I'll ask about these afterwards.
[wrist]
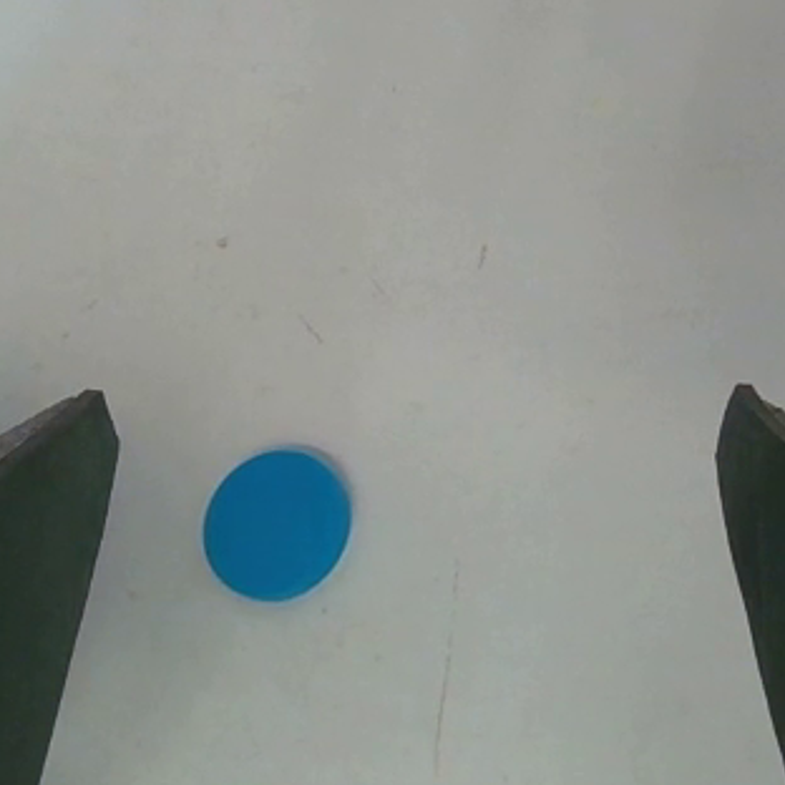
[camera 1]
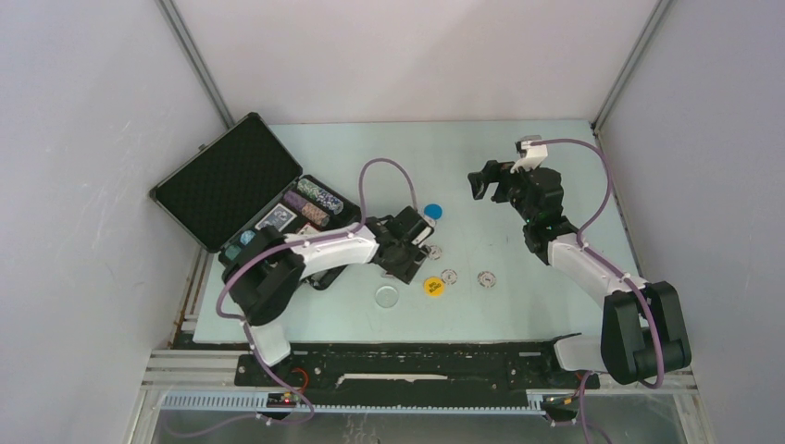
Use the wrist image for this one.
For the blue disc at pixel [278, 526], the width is 5 cm.
